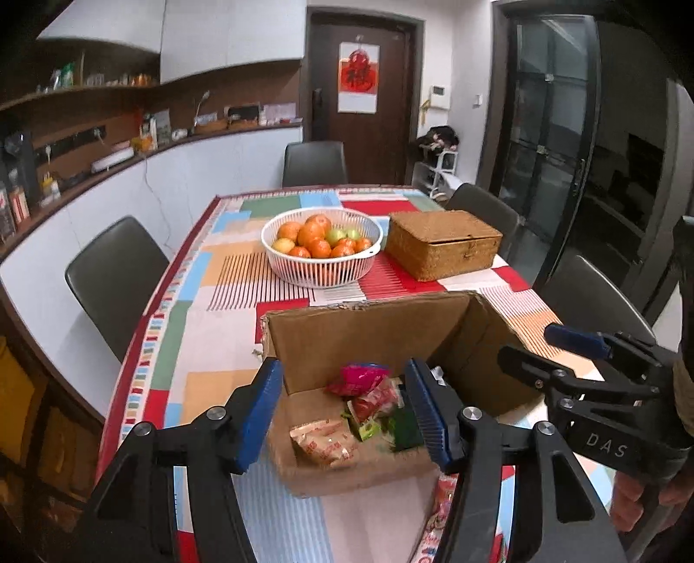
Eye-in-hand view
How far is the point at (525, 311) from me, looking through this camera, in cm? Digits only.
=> 47.4
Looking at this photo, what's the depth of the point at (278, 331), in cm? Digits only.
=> 24.6
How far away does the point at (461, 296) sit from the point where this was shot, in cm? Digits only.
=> 27.1
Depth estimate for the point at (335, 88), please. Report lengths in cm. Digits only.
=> 173.1
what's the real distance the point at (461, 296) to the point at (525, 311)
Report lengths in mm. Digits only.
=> 331
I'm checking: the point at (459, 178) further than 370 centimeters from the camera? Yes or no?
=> No.
